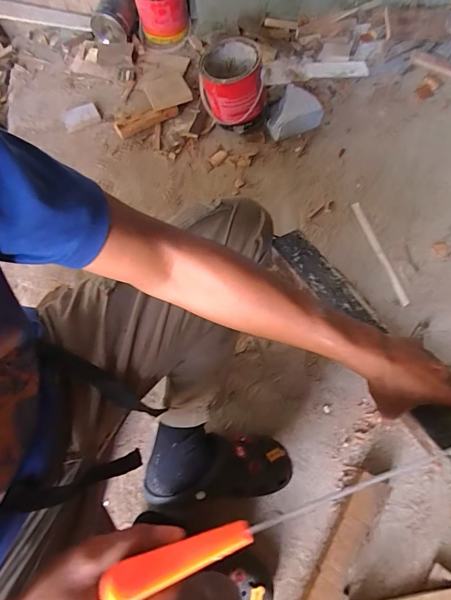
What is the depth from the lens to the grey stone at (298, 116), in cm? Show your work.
Edges: (293, 84), (293, 137)
Real size across the line of sight ≈ 14.3 cm
Apparent size = 137 − 84 = 53 px
Focal length ≈ 370 px
Depth = focal length × real size / apparent size = 370 × 14.3 / 53 = 99.8 cm
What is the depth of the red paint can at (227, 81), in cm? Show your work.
Edges: (231, 37), (231, 127)
Real size across the line of sight ≈ 22.9 cm
Apparent size = 127 − 37 = 90 px
Depth = focal length × real size / apparent size = 370 × 22.9 / 90 = 94.1 cm
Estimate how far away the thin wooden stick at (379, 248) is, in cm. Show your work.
Edges: (354, 203), (407, 306)
Real size across the line of sight ≈ 27.1 cm
Apparent size = √((407 − 354)² + (306 − 203)²) = 116 px
Depth = focal length × real size / apparent size = 370 × 27.1 / 116 = 86.4 cm
